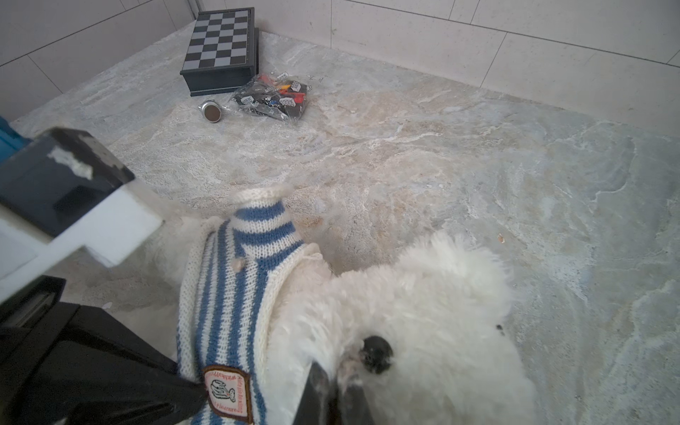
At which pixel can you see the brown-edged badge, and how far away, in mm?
(227, 393), 132 mm

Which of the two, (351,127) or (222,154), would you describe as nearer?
(222,154)

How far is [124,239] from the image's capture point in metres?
0.097

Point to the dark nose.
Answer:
[375, 353]

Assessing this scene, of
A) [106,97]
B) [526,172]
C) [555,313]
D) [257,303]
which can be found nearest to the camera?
[257,303]

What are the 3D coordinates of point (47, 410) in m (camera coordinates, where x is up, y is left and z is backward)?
(-0.066, 0.110, -0.094)

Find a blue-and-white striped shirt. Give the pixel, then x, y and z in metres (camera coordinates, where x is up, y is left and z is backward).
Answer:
[236, 287], at (-0.030, 0.050, -0.132)

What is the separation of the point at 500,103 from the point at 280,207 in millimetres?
471

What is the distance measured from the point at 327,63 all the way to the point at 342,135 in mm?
211

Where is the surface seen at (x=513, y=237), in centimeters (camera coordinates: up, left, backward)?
(-1.0, -22.3, -28.6)

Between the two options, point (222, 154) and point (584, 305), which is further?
point (222, 154)

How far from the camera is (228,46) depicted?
455mm

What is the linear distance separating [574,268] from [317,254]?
305 mm

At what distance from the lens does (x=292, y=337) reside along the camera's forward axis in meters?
0.112

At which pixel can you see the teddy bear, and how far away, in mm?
[434, 301], 116 mm

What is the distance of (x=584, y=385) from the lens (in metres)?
0.212

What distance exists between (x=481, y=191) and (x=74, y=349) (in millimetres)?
395

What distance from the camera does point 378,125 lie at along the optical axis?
39.0 cm

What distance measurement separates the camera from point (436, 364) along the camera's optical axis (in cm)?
10.0

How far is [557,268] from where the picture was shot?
0.870 ft

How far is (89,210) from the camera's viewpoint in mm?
90
